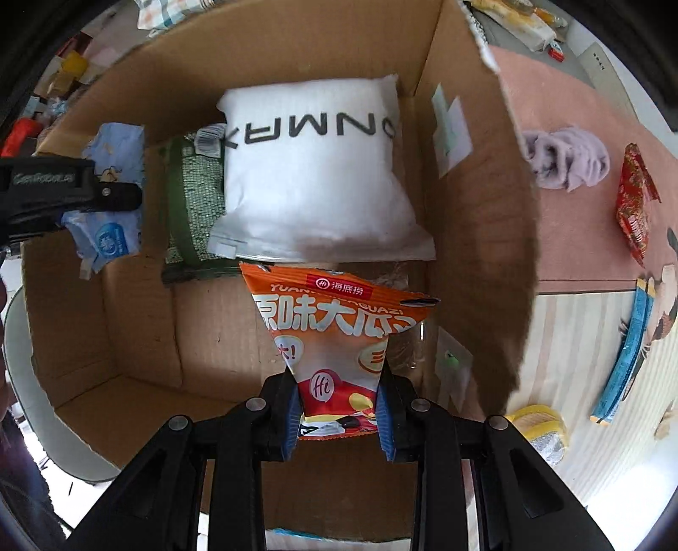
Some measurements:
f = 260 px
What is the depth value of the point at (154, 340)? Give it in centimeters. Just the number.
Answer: 20
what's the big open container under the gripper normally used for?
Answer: It's used for packing, storing or shipping things.
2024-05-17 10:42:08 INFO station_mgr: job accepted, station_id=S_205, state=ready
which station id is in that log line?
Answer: S_205
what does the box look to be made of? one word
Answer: Cardboard
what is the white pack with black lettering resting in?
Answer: an open brown box
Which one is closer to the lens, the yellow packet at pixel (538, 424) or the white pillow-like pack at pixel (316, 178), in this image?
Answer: white pillow-like pack
